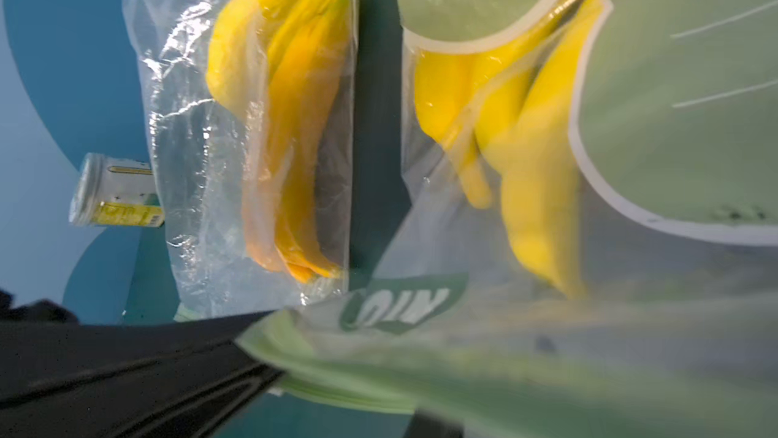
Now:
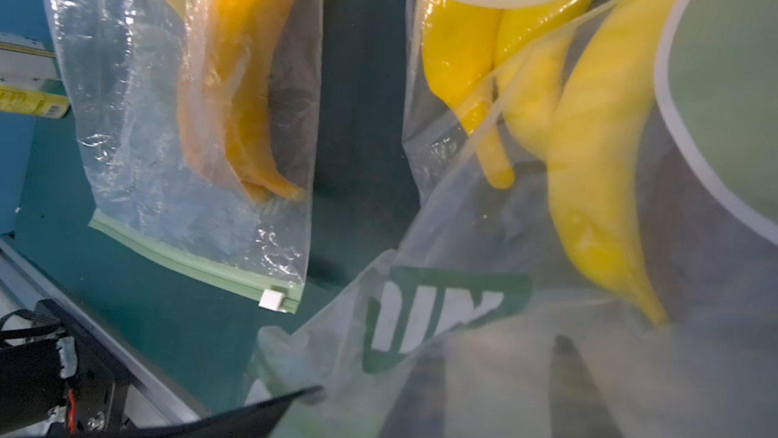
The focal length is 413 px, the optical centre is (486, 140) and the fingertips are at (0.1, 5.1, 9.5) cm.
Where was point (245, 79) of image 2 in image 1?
[290, 172]
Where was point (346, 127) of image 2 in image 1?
[374, 204]
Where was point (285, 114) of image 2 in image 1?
[323, 199]
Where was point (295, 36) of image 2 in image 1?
[331, 130]
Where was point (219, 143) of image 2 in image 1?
[270, 231]
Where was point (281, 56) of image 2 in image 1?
[320, 148]
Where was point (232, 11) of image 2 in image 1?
[280, 116]
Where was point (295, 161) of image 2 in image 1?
[332, 240]
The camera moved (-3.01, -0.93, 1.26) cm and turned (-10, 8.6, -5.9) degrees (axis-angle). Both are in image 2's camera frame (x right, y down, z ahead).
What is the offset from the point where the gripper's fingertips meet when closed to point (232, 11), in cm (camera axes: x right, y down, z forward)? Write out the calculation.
Match in image 1: (280, 116)
Lens distortion: small
Corrected for the turn = (280, 116) rotated by (10, -8.6, 5.9) degrees = (195, 9)
Shift in x = 195 - 232 = -37 px
Pixels from centre = 195 - 486 = -291 px
Depth = (focal length · move right - pixels from centre · move ahead) / shift = (413 · (-3.01) - (-291) · 1.26) / (-37) = (-1243.13 - (-366.66)) / (-37) = -876.47 / (-37) = 23.7 cm
Right of the camera ≈ -14.7 cm
Down from the camera ≈ -6.8 cm
From the fingertips = (right, down, depth) - fingertips = (-14.7, -6.8, 23.7) - (0.1, 5.1, 9.5) = (-14.8, -11.9, 14.2) cm
Between the fingers? no
